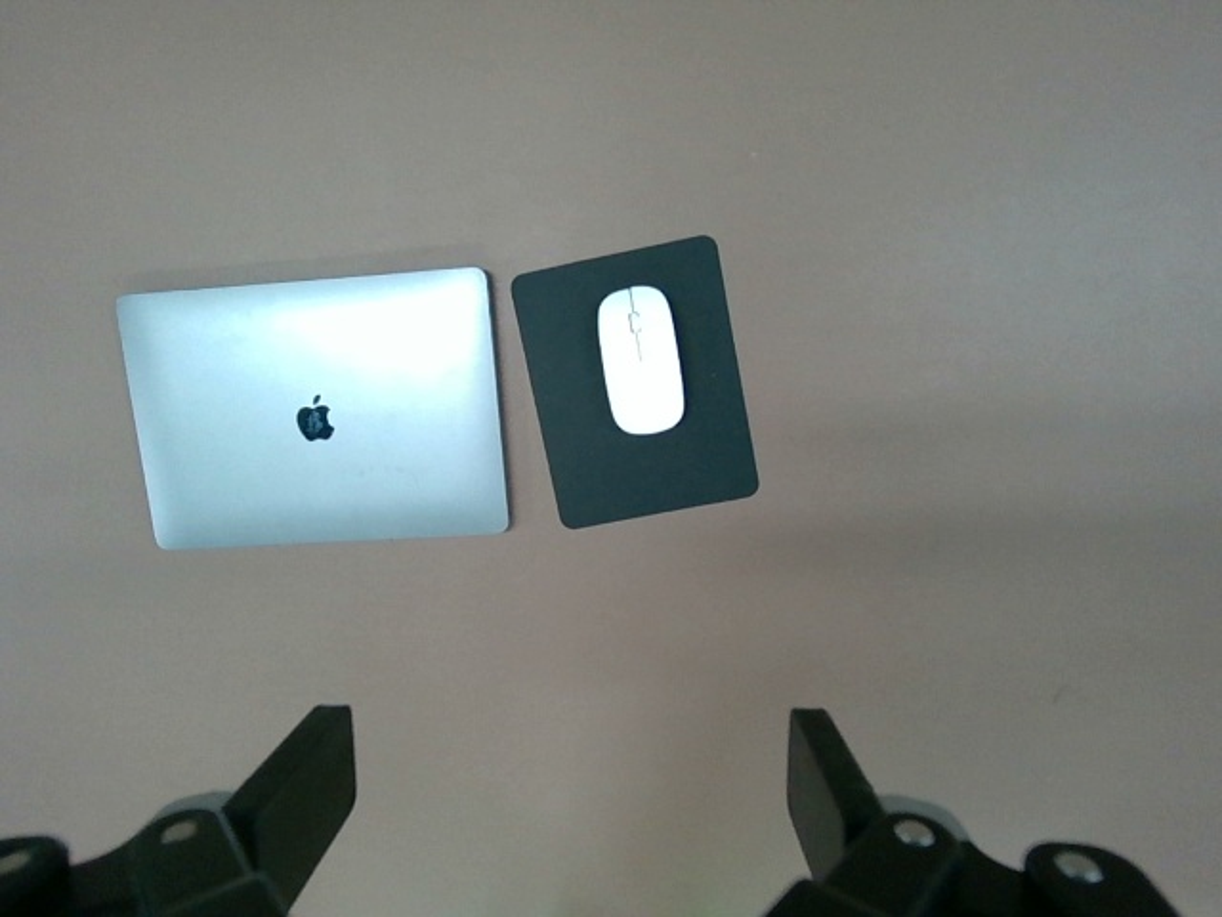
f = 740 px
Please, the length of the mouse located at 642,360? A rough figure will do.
11 cm
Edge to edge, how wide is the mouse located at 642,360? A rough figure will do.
6 cm
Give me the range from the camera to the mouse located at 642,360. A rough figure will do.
56 cm
